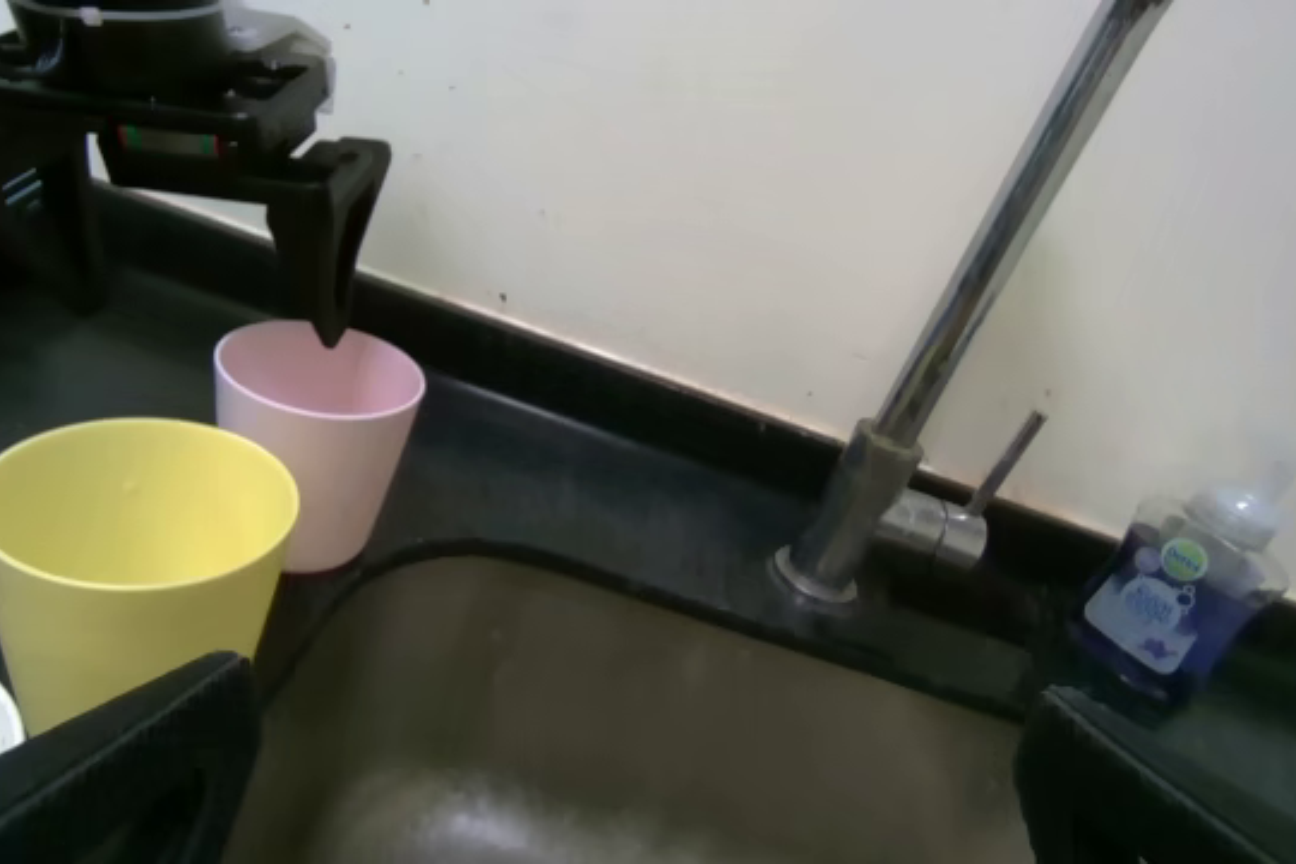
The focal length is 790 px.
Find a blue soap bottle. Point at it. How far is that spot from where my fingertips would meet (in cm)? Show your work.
Where the fingertips would meet: at (640, 718), depth ≈ 9.7 cm
Blue soap bottle: at (1186, 579), depth ≈ 44.0 cm
Forward = object depth − fingertip depth = 44.0 − 9.7 = 34.3 cm
Right of the fingertips ≈ 31.0 cm
Down from the fingertips ≈ 4.4 cm
Straight-line distance = √(forward² + right² + down²) = √(34.3² + 31.0² + 4.4²) = 46.4 cm
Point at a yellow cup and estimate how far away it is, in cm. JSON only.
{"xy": [130, 512], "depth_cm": 24.7}
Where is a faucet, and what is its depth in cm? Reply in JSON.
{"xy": [872, 507], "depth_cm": 40.7}
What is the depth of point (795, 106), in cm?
43.8
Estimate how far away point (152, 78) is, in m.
0.24
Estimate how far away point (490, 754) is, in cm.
33.1
